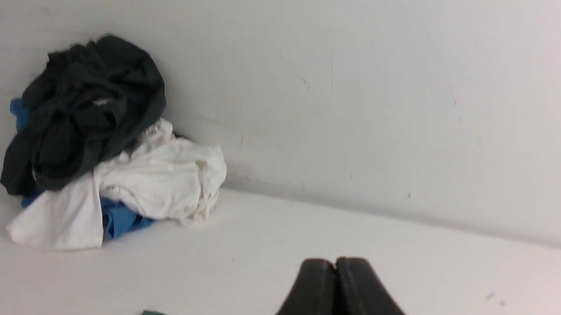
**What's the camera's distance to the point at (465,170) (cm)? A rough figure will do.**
The range from the camera to the point at (465,170) is 76 cm.

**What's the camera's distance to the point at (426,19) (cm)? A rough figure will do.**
The range from the camera to the point at (426,19) is 70 cm.

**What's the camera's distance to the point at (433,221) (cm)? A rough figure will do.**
The range from the camera to the point at (433,221) is 81 cm.

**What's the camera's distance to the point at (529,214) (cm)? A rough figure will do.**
The range from the camera to the point at (529,214) is 75 cm.

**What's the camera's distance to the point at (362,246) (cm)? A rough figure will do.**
The range from the camera to the point at (362,246) is 76 cm.

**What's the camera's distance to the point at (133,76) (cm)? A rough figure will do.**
The range from the camera to the point at (133,76) is 85 cm.

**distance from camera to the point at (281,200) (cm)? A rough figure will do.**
The estimated depth of the point at (281,200) from the camera is 88 cm.

